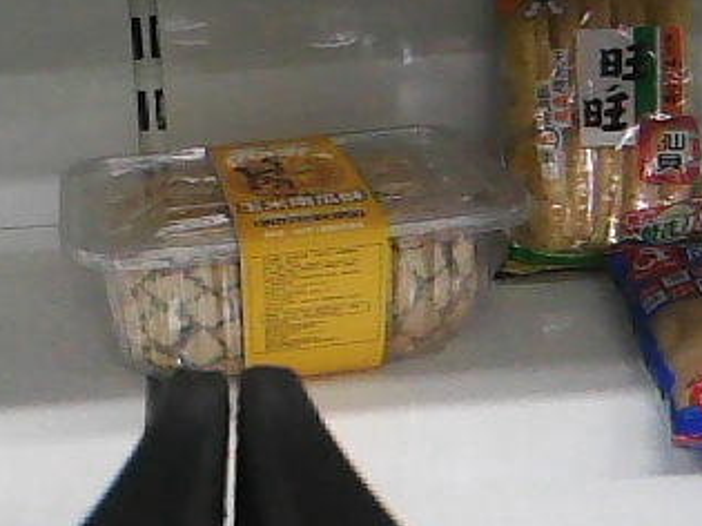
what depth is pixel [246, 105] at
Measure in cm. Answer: 72.8
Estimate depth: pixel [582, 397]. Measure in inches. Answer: 22.4
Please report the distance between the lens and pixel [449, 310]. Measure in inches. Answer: 23.3
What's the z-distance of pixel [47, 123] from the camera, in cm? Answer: 71.9
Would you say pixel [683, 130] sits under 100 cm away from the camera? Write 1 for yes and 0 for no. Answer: 1
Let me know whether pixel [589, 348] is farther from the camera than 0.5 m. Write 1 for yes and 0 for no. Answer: 1
